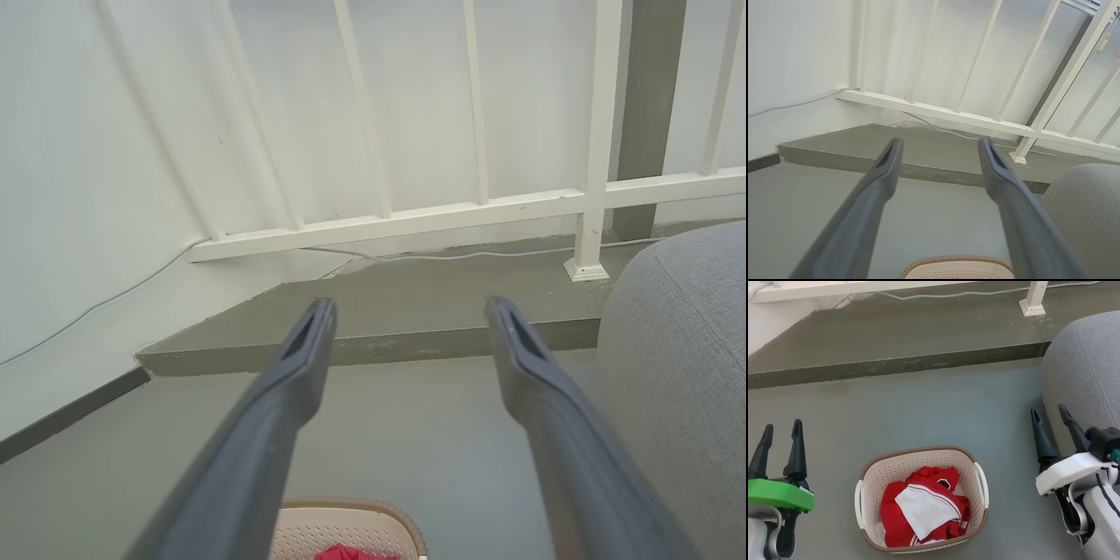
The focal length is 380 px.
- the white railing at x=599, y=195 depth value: 669 mm
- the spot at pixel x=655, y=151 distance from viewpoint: 791 mm
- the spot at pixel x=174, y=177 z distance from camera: 822 mm
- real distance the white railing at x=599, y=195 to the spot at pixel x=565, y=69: 323 mm
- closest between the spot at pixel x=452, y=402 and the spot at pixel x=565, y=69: the spot at pixel x=452, y=402
